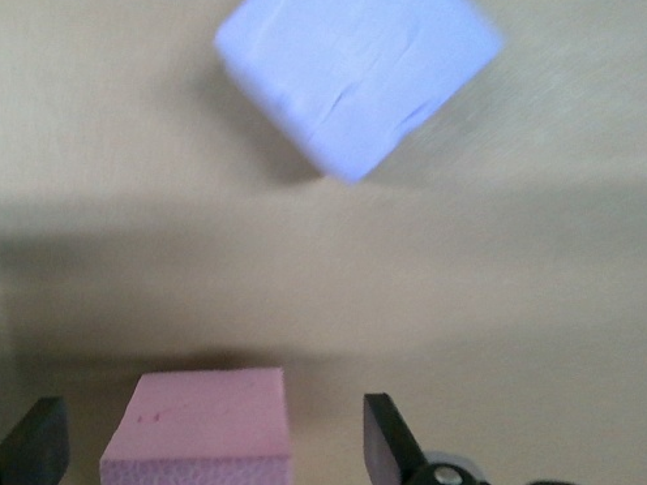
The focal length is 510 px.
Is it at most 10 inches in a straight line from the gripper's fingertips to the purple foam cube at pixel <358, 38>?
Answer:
yes
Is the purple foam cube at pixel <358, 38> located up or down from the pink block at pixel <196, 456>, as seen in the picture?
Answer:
up
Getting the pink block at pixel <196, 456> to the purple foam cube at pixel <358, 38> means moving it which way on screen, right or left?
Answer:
right
